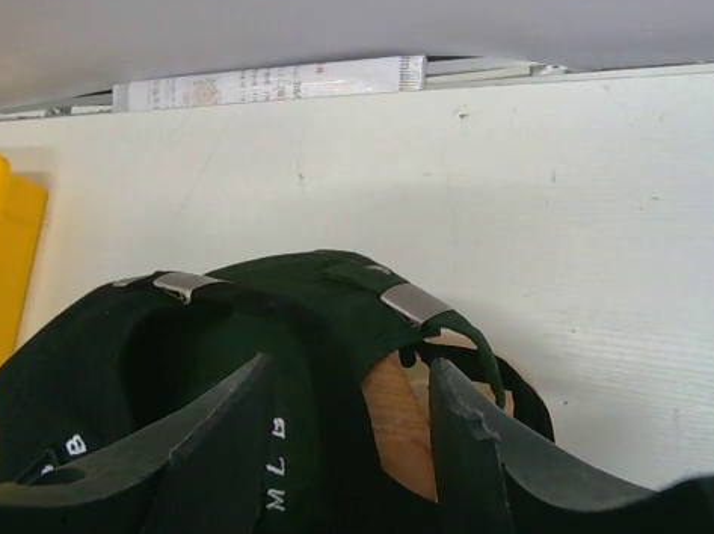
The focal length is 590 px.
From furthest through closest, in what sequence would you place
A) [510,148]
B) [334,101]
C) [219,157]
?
[219,157], [334,101], [510,148]

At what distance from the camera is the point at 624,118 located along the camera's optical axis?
1.255 feet

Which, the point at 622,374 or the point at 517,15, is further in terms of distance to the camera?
the point at 517,15

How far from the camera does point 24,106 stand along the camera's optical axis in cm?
66.9

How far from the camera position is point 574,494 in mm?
65

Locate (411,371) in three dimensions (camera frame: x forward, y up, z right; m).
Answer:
(0.192, -0.034, 0.018)

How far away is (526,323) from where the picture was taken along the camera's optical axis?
14.91 inches

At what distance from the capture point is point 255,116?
50.9 cm

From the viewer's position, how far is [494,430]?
0.306 ft

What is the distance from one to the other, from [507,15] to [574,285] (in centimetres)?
18.7

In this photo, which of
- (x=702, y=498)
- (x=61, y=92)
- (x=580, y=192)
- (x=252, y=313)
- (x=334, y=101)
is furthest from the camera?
(x=61, y=92)

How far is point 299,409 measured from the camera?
0.17m

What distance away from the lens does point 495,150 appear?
41.4cm

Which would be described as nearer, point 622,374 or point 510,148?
point 622,374

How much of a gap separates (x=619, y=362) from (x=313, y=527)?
0.25 meters

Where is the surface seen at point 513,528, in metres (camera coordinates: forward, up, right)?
(0.059, -0.027, 0.016)

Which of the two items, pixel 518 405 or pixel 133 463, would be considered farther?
pixel 518 405

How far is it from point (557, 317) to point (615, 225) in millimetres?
68

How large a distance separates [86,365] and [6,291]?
0.47 m

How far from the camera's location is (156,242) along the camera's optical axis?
52.5 cm

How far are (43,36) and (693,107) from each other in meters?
0.52

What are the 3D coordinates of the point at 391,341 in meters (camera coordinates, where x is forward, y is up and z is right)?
(0.192, -0.025, 0.011)

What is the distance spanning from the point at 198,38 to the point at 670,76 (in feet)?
1.18
